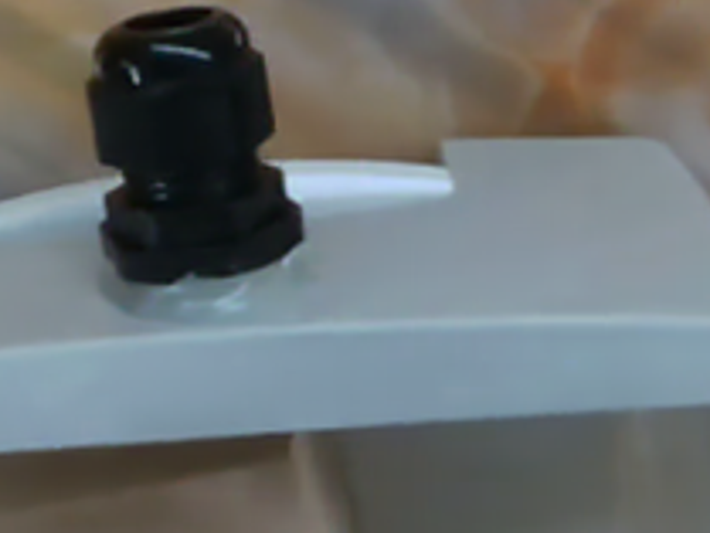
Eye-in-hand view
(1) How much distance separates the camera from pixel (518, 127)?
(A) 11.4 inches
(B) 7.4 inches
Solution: (A) 11.4 inches
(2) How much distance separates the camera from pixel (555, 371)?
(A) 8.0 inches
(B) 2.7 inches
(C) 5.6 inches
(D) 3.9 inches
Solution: (A) 8.0 inches
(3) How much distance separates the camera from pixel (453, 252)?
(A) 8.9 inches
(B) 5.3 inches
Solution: (A) 8.9 inches
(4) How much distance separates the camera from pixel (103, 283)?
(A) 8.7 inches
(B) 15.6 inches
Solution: (A) 8.7 inches
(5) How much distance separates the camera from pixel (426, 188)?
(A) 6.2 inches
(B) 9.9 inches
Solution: (B) 9.9 inches
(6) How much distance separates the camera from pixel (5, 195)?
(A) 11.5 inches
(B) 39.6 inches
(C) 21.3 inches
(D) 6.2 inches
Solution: (A) 11.5 inches
